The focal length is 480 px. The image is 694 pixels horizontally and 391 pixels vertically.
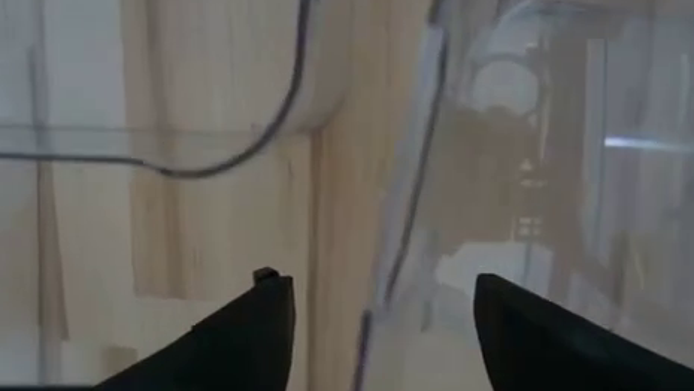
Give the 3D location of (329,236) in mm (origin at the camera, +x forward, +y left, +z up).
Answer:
(235, 9, -20)

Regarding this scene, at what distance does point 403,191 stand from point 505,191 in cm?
4.7

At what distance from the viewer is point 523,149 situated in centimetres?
22.3

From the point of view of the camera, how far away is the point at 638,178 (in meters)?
0.22

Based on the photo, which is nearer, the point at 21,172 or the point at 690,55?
the point at 690,55

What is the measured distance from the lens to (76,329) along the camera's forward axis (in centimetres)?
25.7

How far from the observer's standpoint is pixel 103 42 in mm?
243

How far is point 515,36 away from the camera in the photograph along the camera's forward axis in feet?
0.71

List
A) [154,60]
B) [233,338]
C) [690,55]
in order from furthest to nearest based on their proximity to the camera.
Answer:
[154,60]
[690,55]
[233,338]

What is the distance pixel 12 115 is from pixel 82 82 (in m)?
0.04

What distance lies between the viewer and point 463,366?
0.23 m

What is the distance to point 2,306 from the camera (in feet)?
0.86

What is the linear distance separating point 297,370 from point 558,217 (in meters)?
0.15

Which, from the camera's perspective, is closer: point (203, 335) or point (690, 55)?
point (203, 335)

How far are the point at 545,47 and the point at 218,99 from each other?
0.503ft

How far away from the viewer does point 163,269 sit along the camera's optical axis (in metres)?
0.25

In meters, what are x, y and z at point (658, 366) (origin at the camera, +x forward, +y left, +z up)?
(0.064, -0.043, -0.023)

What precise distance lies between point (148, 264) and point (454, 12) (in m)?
0.19

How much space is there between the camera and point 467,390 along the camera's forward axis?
9.12 inches

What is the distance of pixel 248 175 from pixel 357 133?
0.06 metres

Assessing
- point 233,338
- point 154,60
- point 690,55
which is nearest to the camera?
point 233,338

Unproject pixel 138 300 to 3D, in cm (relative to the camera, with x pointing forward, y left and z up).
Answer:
(25.1, 11.0, -5.5)
